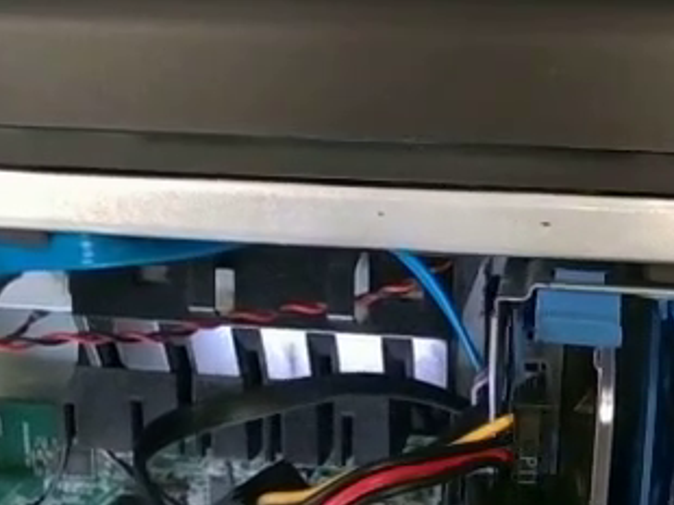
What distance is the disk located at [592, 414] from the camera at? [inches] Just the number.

6.6

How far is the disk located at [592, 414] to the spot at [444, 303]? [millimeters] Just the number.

53

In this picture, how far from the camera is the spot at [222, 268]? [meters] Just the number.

0.228

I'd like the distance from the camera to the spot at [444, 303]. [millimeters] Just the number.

209

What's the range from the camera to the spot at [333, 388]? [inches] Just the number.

9.2

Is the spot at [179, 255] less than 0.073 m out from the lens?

no

